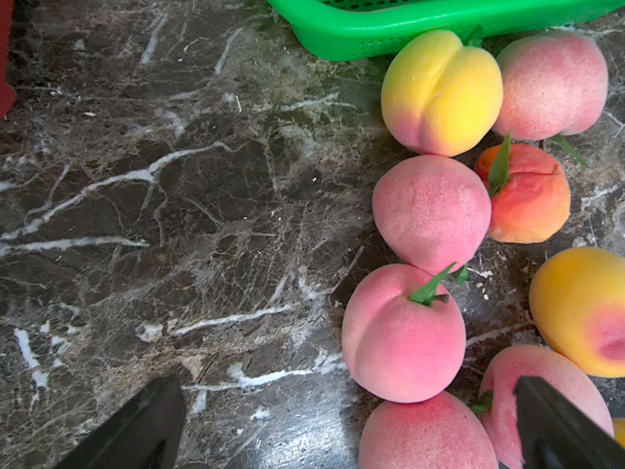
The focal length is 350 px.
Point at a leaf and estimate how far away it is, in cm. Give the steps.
Position in the image: (499, 166)
Edges: (496, 194), (502, 142)
Span in pixels = √((502 - 496)² + (194 - 142)²) = 52 px
Actual span ≈ 3.4 cm
Distance from the camera = focal length × actual span / span in pixels = 350 × 3.4 / 52 = 22.9 cm
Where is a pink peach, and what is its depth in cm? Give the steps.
Position in the image: (427, 462)
Edges: (360, 449), (492, 449)
Span in pixels = 492 - 360 = 132 px
Actual span ≈ 7.8 cm
Distance from the camera = focal length × actual span / span in pixels = 350 × 7.8 / 132 = 20.7 cm
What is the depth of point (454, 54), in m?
0.23
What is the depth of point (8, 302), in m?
0.23
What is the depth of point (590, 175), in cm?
31.6
